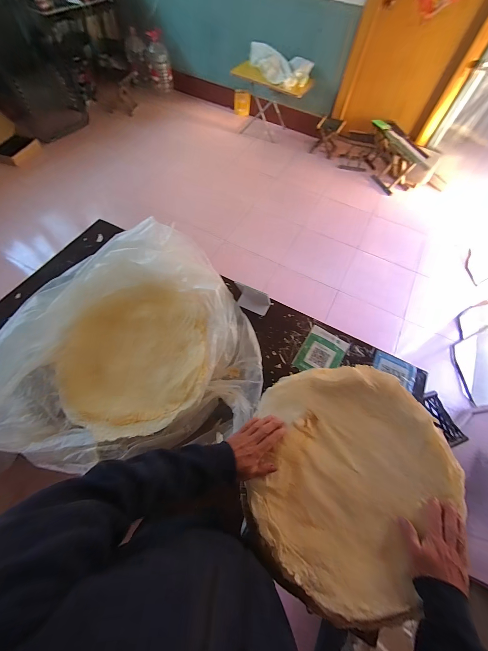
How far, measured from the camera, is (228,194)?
7.369ft

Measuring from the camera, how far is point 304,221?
2.294 metres

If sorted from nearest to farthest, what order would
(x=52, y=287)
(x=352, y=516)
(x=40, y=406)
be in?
1. (x=352, y=516)
2. (x=40, y=406)
3. (x=52, y=287)

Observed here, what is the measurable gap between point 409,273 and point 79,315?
6.592ft

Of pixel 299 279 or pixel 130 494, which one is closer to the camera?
pixel 130 494

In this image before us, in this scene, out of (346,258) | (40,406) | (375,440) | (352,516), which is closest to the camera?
(352,516)

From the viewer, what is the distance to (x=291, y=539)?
1.531ft

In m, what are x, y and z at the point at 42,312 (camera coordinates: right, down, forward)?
(-0.577, -0.037, 0.724)

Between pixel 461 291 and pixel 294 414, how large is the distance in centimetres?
198.1

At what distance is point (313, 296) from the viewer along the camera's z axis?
1.948 m

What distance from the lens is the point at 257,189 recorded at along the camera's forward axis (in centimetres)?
241.2

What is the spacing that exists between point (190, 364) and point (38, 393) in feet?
1.455

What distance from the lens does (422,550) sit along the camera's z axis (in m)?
0.447

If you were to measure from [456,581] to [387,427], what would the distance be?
0.810 ft

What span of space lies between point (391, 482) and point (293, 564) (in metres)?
0.254

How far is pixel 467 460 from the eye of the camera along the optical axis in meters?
1.147

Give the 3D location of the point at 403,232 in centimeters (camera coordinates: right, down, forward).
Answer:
(148.7, -87.2, 236.4)

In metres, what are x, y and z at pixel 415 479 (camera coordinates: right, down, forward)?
(0.359, 0.322, 0.531)

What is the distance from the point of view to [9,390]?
2.285 feet

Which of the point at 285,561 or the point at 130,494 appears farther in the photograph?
the point at 285,561

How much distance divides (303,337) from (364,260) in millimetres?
1353

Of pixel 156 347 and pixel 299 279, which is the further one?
pixel 299 279

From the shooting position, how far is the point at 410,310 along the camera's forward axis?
2169 millimetres
